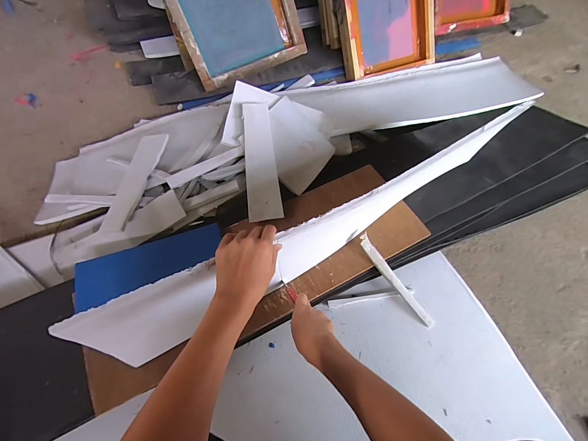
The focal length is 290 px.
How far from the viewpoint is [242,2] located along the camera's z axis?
90.6cm

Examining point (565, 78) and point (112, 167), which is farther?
point (565, 78)

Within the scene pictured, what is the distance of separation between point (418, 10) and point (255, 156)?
0.80 m

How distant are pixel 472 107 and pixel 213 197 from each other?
85.0 cm

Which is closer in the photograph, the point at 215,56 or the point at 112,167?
the point at 112,167

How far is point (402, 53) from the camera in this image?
101.4 cm

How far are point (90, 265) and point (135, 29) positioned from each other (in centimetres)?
86.9

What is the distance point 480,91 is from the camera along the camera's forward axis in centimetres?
94.7

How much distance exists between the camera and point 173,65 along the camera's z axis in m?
1.00

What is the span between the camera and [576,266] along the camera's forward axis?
72.8cm

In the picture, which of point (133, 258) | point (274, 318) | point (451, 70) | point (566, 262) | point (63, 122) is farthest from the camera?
point (451, 70)

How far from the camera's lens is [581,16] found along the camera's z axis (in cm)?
123.8

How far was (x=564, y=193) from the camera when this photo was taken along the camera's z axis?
2.602 feet

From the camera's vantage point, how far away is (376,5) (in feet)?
3.11

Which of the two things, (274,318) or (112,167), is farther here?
(112,167)

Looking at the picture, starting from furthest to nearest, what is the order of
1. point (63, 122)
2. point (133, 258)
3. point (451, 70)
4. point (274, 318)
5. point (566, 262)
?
point (451, 70), point (63, 122), point (566, 262), point (133, 258), point (274, 318)

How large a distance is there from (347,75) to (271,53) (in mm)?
269

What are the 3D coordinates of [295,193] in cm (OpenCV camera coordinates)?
(0.3, -6.3, 68.5)

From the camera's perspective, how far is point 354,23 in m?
0.92

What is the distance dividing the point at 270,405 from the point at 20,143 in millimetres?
999

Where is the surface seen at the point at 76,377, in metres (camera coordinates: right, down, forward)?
(-0.371, 0.267, 0.496)

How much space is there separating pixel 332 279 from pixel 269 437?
1.009 ft

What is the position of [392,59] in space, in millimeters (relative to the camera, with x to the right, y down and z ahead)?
(342, -561, 1018)
